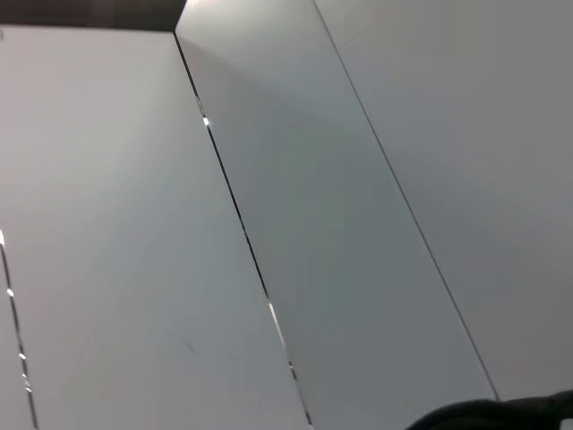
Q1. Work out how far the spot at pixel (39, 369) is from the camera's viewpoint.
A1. around 0.785 meters

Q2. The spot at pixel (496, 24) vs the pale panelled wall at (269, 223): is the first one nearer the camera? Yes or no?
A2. yes

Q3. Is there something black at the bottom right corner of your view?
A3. Yes, a dark curved shape pokes into that corner.

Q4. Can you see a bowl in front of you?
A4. No, there's no bowl.

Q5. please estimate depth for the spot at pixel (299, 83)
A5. around 0.830 meters

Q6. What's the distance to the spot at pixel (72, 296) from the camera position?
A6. around 0.845 meters

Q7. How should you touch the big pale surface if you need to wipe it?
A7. Press lightly with a soft cloth and keep hard gripper parts off it so it doesn't get scratched.

